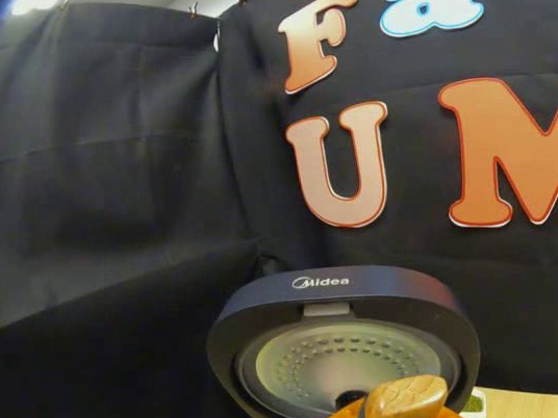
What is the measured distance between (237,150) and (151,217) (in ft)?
1.114

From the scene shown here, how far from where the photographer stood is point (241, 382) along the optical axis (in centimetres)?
24.9

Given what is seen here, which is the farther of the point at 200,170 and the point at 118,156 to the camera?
the point at 200,170

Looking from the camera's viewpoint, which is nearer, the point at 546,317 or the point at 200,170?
the point at 546,317

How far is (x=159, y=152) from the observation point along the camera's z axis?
84.1 centimetres

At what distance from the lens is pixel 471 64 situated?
0.478 m

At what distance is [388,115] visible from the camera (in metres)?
0.612

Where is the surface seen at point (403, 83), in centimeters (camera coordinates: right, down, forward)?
(21.8, -28.4, 58.0)

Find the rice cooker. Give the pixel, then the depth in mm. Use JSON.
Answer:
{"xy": [345, 351], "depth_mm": 234}

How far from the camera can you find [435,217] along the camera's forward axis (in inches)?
22.12

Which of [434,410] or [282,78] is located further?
[282,78]

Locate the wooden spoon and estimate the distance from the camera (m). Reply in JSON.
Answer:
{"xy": [404, 411], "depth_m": 0.088}

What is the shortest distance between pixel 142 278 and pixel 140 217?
0.156 metres

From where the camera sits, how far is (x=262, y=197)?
935 mm

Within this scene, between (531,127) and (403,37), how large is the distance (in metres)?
0.334

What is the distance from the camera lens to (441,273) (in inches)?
22.19

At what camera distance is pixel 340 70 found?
687 millimetres

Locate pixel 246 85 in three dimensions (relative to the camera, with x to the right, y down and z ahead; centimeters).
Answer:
(-12.2, -41.0, 93.9)

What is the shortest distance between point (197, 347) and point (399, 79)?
0.820 m
